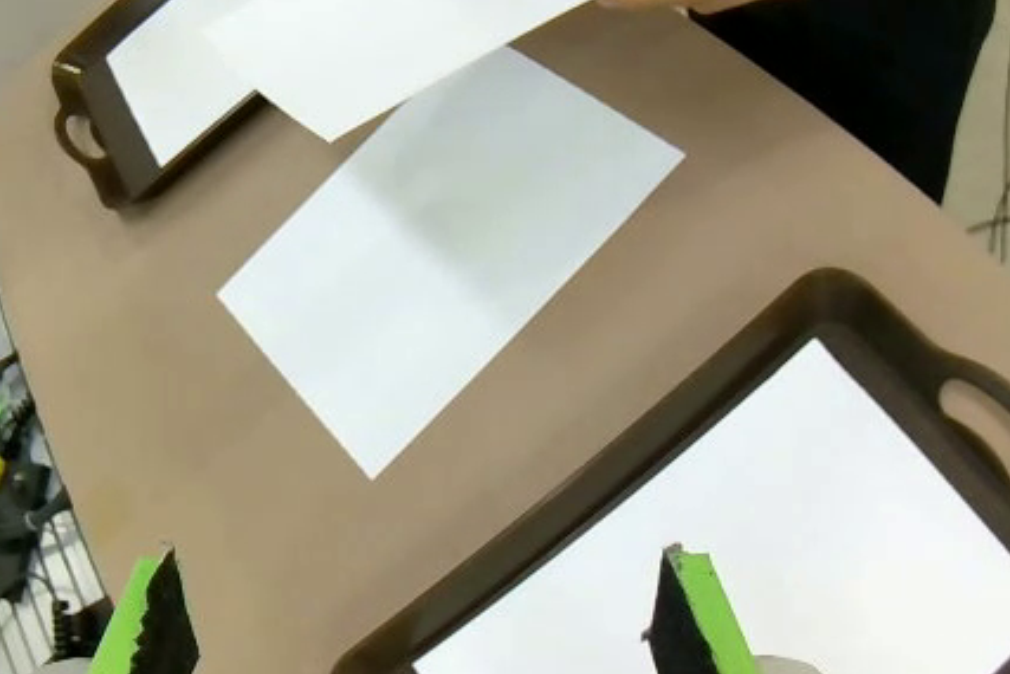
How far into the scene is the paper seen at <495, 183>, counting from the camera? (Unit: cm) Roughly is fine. The paper seen at <495, 183> sits about 59 cm away.
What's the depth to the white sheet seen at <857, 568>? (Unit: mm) Estimated at 397 mm.
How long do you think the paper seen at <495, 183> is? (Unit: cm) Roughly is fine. Approximately 29 cm.
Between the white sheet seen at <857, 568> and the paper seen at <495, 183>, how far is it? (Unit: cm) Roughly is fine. Roughly 35 cm.
